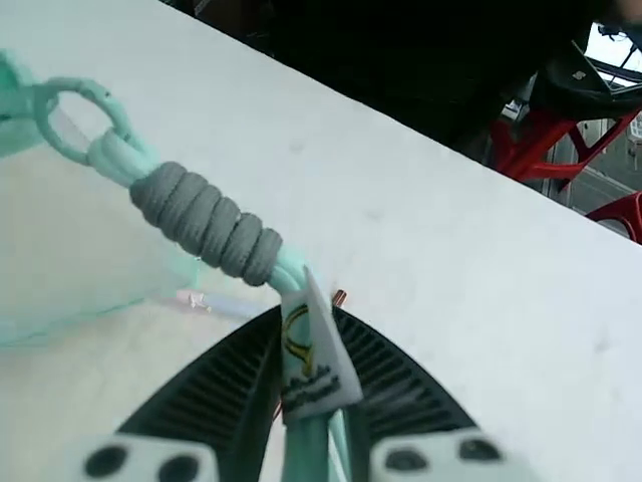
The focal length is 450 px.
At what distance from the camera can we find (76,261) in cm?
35.7

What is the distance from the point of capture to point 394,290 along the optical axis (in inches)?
16.47

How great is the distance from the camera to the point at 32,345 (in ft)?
1.07

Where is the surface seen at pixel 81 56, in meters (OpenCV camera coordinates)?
(-0.240, -0.178, 0.437)

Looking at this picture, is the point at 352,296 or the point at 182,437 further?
the point at 352,296

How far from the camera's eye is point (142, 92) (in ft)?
1.43

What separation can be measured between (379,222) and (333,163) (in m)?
0.08

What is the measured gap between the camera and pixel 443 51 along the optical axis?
0.61m

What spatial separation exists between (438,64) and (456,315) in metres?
0.38

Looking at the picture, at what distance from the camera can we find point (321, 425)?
10.6 centimetres

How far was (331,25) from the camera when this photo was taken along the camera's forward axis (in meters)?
0.65

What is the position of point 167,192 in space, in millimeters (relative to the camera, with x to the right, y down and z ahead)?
(-40, -12, 111)

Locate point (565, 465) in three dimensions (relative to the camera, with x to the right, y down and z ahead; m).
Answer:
(0.199, 0.190, 0.384)

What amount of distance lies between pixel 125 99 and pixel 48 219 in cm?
13.6

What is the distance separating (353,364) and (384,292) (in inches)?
12.32

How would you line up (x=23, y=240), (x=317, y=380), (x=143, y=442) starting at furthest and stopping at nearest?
(x=23, y=240)
(x=317, y=380)
(x=143, y=442)

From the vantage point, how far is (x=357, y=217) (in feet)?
1.44

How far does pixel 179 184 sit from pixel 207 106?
0.36 m

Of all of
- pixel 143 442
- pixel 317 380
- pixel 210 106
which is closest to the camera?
pixel 143 442

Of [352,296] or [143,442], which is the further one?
[352,296]

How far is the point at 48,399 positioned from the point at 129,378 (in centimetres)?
5.3

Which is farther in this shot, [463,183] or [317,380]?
[463,183]

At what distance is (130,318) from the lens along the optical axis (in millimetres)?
351
